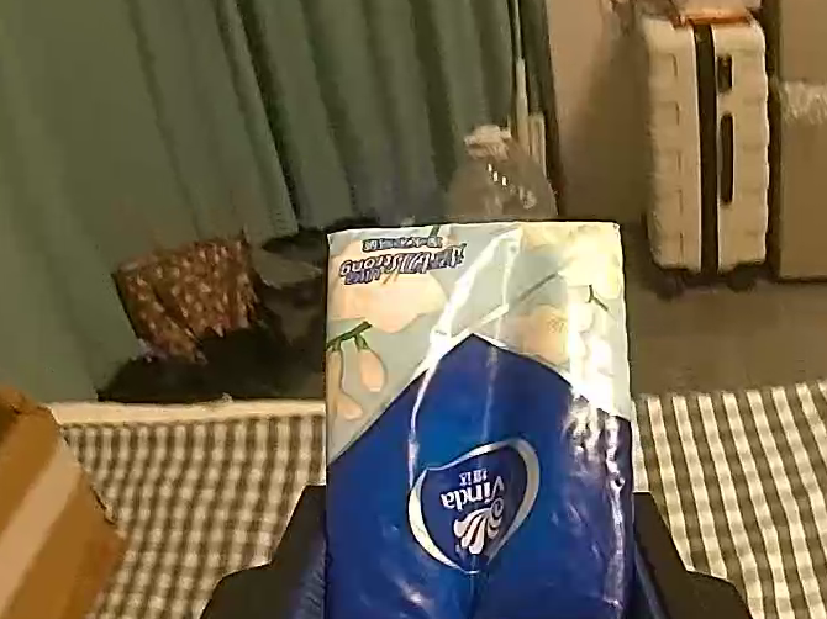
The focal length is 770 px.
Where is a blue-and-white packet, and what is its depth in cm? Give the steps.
Location: (482, 477)
Opposite edges: (328, 461), (632, 461)
Span in the image = 632 - 328 = 304 px
True span: about 4.3 cm
Depth = focal length * true span / span in the image = 770 * 4.3 / 304 = 10.9 cm
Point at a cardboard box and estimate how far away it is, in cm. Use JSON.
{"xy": [30, 550], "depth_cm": 39.6}
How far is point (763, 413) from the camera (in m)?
0.52
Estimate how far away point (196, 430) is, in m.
0.59
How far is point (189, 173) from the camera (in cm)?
188.5
